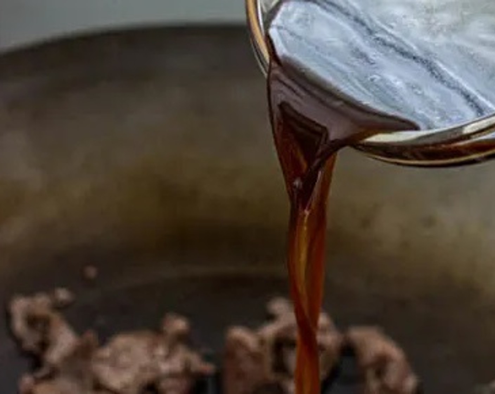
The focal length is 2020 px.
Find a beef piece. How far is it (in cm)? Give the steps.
Pixel: (41, 328)
Opposite edges: (15, 297), (64, 357)
Size in the image = √((64 − 15)² + (357 − 297)²) = 77 px
Actual size ≈ 2.8 cm
Depth = focal length × actual size / size in the image = 2020 × 2.8 / 77 = 73.5 cm
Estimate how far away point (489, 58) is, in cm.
61.4
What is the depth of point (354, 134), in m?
0.592
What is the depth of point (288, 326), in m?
0.743
